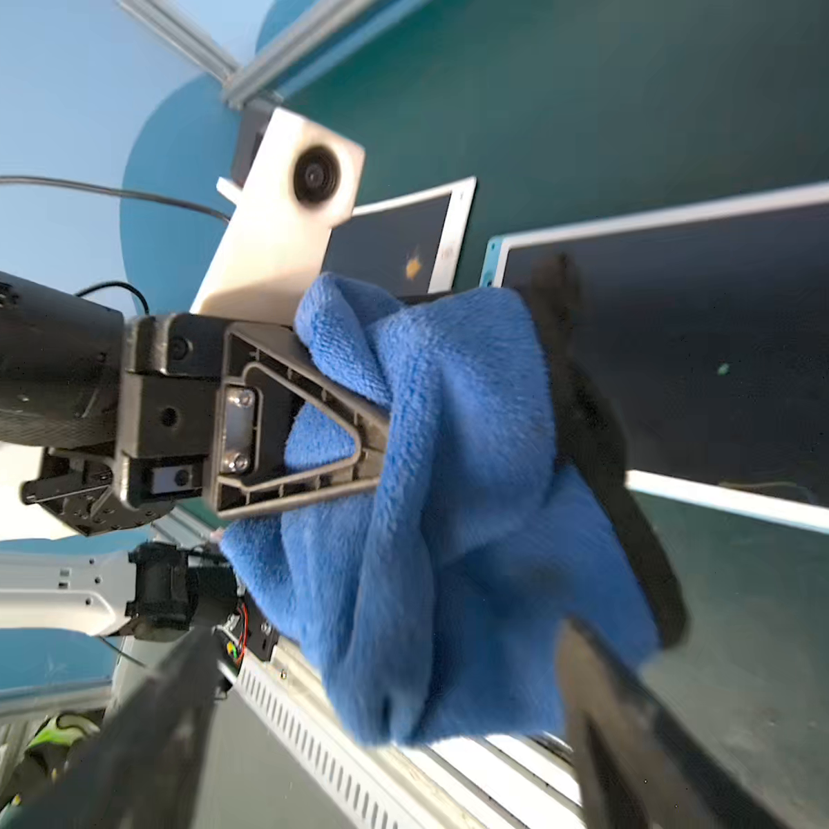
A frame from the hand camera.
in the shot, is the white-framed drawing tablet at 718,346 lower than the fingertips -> No.
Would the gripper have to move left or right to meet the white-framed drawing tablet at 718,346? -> Horizontally, the white-framed drawing tablet at 718,346 is offset from the gripper to the right.
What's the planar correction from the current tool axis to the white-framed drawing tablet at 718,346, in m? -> In the end effector's frame, pointing the fingers straight at the white-framed drawing tablet at 718,346 calls for a shift of 0.218 meters to the right and 0.020 meters down.
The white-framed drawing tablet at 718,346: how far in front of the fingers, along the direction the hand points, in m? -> Counting only the direction the gripper points, the white-framed drawing tablet at 718,346 is ahead of the jaw tips by 0.219 meters.
